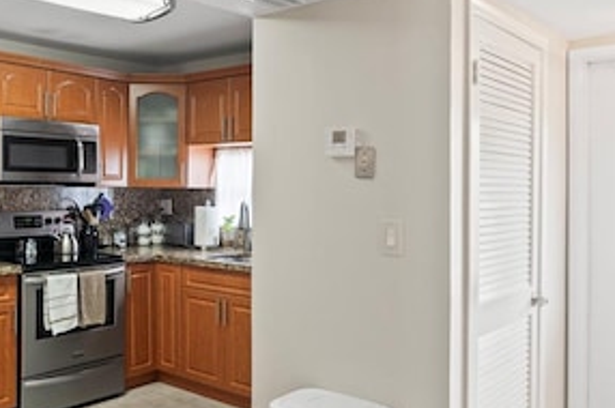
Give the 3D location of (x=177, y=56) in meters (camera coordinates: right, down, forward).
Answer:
(-1.01, -1.13, 4.93)

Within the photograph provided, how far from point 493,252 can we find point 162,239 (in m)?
3.12

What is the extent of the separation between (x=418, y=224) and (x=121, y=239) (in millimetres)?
3052

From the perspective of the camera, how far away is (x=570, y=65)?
3.53 m

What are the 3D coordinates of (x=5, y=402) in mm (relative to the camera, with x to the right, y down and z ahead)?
(-1708, 1130, 3516)

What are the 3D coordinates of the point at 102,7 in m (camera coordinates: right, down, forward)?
(-1.01, -0.97, 3.08)

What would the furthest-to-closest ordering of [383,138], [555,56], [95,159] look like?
[95,159], [555,56], [383,138]

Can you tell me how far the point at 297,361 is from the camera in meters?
2.71

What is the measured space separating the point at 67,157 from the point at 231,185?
1352mm

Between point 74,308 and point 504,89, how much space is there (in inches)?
104

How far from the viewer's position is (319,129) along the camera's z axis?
8.64ft

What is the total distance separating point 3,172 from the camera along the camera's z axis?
3.75 metres

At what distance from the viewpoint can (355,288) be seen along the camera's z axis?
256 centimetres

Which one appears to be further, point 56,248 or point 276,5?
point 56,248

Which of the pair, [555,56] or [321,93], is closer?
[321,93]

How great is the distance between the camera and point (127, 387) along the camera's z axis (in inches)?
170

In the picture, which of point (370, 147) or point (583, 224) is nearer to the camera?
point (370, 147)

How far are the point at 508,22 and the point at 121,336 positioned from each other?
2.89 metres

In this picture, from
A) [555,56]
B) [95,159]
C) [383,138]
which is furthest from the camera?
[95,159]

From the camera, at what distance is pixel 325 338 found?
264 cm

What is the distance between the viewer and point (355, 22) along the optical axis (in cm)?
254

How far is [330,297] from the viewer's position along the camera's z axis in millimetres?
2624

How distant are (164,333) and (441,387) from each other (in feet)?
8.28
